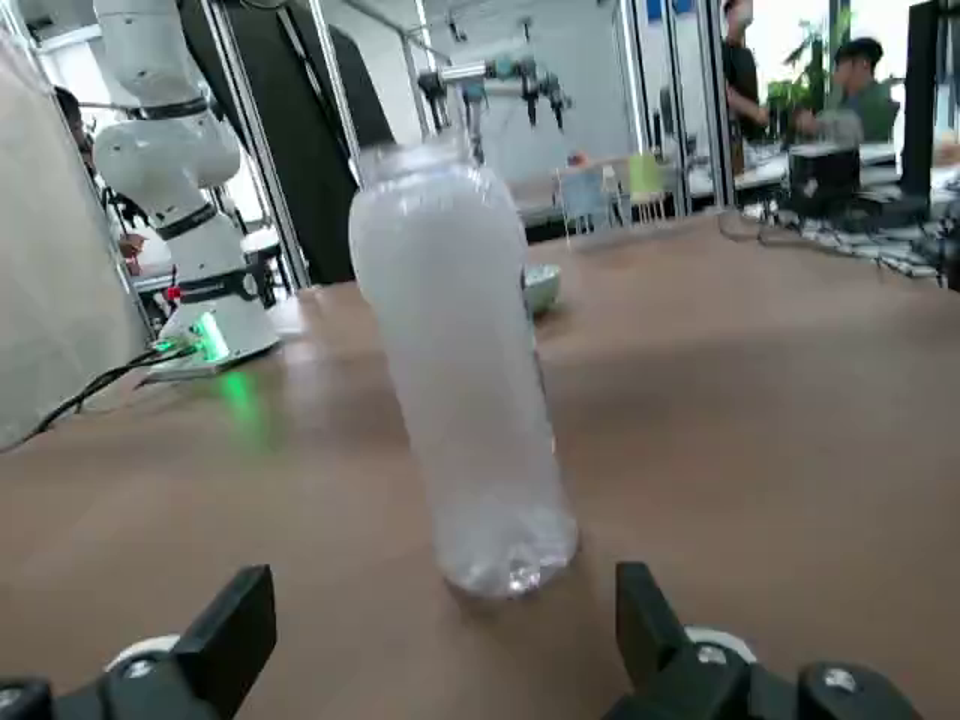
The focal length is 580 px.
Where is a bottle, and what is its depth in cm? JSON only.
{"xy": [438, 240], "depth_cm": 26.7}
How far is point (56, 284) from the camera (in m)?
1.448
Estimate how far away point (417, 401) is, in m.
0.293
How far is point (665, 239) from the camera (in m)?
1.251
